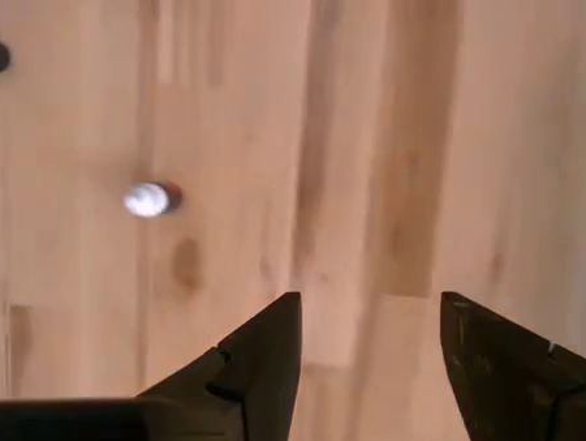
60 millimetres forward along the gripper axis — would that still leave it short of the white cap at x=147, y=197? (yes/no)
yes

How far do the fingertips need to slide left or right to match up with the white cap at x=147, y=197 (mm)?
110 millimetres left

